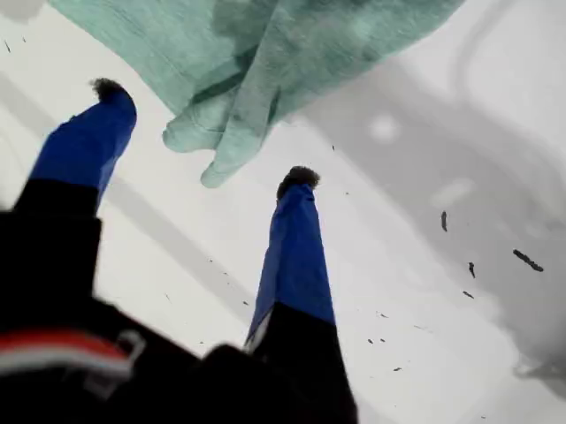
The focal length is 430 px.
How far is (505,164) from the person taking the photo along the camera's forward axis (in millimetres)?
177

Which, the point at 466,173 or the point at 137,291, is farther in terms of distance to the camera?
the point at 137,291

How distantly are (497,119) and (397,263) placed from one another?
0.089 meters

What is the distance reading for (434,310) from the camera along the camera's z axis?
236 mm

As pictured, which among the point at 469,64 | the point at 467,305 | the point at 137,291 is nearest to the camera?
the point at 469,64

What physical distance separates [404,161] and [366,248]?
0.056m

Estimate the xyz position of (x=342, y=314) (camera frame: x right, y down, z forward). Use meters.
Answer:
(0.038, 0.062, 0.264)

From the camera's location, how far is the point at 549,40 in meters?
0.147

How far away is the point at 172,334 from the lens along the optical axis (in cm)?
34.9

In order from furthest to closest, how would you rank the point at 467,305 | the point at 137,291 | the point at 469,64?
the point at 137,291 > the point at 467,305 > the point at 469,64

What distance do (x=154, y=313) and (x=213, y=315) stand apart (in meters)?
0.058

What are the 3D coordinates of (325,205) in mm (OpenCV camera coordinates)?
(23, -4, 221)

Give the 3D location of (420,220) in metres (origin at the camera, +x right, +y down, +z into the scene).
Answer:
(0.067, 0.004, 0.207)

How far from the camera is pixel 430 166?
189mm

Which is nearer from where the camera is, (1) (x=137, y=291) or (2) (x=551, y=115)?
(2) (x=551, y=115)

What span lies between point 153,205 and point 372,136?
5.85 inches

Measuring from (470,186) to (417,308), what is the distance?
8.3cm

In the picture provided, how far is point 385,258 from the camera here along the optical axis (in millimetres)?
227

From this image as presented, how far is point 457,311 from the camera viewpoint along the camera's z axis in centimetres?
23.1

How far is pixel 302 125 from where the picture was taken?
19.9 cm

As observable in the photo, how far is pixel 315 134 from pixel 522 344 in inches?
6.09

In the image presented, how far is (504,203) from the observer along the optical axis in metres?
0.187

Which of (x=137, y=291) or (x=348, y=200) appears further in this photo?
(x=137, y=291)
